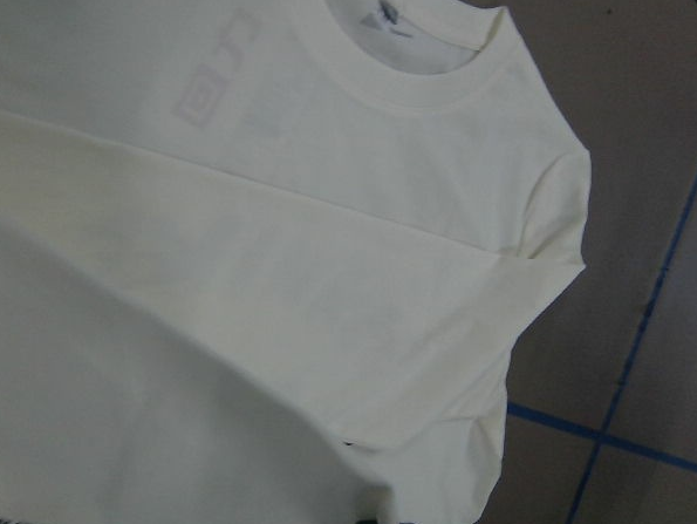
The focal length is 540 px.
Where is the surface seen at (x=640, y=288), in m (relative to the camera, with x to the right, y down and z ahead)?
(0.282, 0.026, 0.526)

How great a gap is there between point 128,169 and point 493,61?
260 mm

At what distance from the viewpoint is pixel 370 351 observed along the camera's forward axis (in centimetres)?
36.1

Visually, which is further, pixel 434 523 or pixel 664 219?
pixel 664 219

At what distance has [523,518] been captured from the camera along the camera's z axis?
0.483 m

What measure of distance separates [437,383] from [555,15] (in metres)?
0.290

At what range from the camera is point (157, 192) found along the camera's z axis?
27.9 centimetres

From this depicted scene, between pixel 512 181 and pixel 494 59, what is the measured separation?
8.9 centimetres

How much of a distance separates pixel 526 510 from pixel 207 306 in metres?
0.356

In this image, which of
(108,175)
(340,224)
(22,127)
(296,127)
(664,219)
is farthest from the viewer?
(664,219)

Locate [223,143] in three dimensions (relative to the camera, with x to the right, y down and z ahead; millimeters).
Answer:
(-67, -64, 293)

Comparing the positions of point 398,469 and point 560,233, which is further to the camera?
point 560,233

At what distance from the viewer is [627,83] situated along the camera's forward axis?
469 millimetres

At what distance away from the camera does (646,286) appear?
20.90 inches

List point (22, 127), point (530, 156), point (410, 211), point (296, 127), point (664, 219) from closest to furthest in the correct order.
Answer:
point (22, 127)
point (296, 127)
point (410, 211)
point (530, 156)
point (664, 219)

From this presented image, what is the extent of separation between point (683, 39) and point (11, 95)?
54.7 centimetres

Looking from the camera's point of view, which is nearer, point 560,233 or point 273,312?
point 273,312

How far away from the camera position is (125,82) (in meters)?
0.264

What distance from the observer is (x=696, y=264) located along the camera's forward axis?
0.575 m

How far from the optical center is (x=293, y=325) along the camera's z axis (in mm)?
330

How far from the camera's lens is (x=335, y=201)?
334 mm

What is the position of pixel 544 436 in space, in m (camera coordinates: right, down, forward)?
(0.172, 0.154, 0.480)

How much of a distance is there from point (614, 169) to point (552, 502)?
12.07 inches
